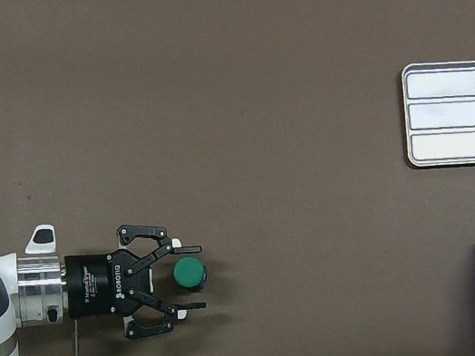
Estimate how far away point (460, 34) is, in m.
0.883
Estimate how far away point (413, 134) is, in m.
0.873
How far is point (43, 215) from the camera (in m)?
0.855
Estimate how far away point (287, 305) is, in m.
0.847
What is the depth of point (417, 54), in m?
0.882
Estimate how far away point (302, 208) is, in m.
0.857
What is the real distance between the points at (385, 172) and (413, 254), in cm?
12.2
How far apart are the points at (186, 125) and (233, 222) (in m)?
0.153
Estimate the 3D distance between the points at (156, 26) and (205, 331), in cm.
43.7
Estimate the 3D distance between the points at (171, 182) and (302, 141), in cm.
19.1
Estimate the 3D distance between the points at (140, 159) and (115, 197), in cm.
6.4
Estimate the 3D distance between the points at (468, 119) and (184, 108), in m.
0.399
